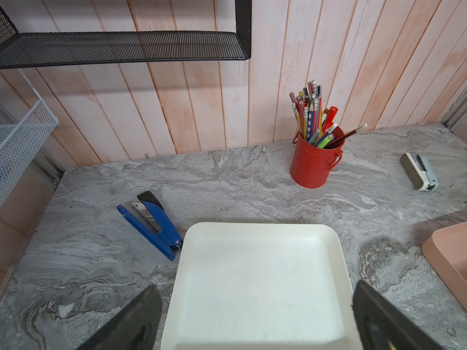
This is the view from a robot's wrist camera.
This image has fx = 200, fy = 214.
(1) To center the gripper's aim on the white tray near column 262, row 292, which vertical direction in the camera picture? Format: JSON
Solution: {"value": "down"}
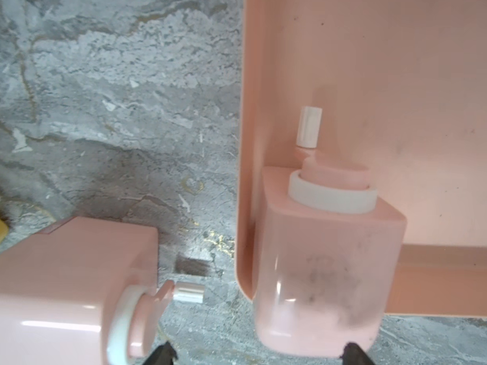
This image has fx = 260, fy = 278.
(2) To center the gripper's aim on the pink pump bottle near column 331, row 231, which vertical direction in the camera picture? Format: JSON
Solution: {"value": "up"}
